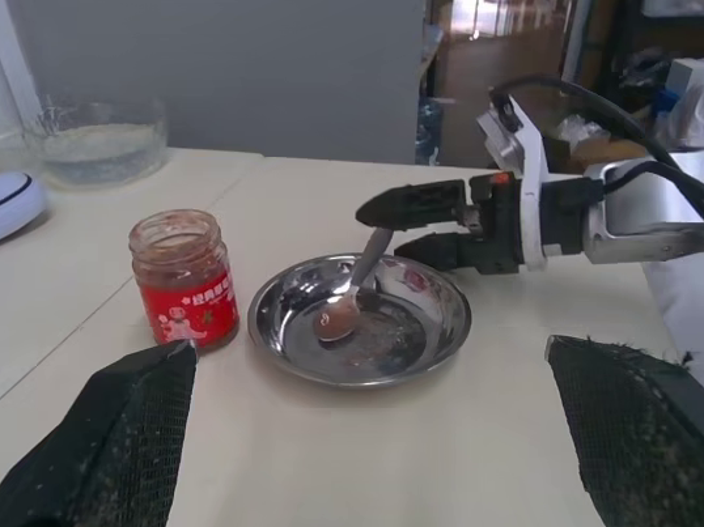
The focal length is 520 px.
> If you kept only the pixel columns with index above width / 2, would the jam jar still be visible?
no
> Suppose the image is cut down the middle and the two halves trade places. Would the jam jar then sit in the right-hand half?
yes
